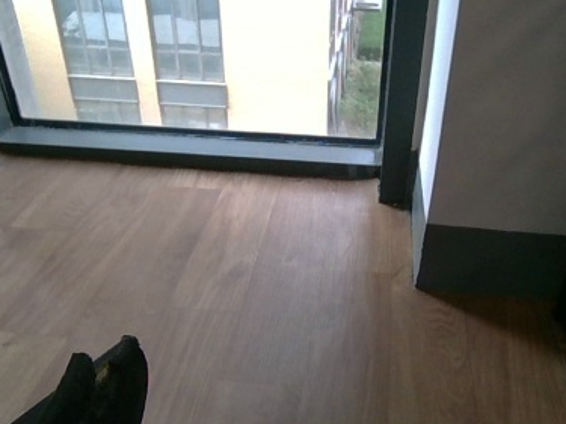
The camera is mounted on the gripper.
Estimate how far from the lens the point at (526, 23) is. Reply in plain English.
I'd estimate 61.6 cm.
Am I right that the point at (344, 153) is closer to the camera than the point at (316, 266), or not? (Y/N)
N
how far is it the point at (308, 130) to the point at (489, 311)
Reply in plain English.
Around 56.4 cm, point to point.
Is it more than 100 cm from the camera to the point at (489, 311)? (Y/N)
N
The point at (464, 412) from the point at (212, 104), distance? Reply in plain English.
That's roughly 81.2 cm.
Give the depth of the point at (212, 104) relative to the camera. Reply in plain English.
125.4 cm.
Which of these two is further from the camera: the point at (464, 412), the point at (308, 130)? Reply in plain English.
Farther: the point at (308, 130)
